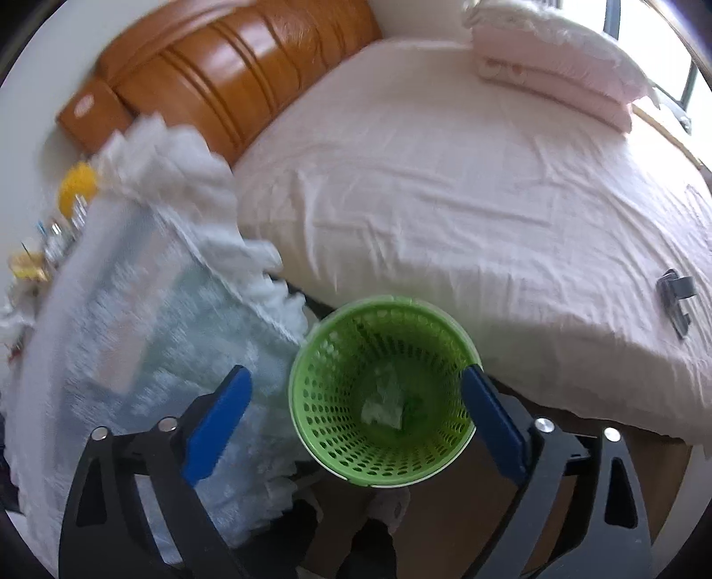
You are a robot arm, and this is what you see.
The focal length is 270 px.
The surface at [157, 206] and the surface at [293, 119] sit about 0.692 m from each other.
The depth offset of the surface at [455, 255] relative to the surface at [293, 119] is -0.279 m.
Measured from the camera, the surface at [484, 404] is 0.089 m away.
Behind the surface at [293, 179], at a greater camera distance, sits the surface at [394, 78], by 0.159 m.
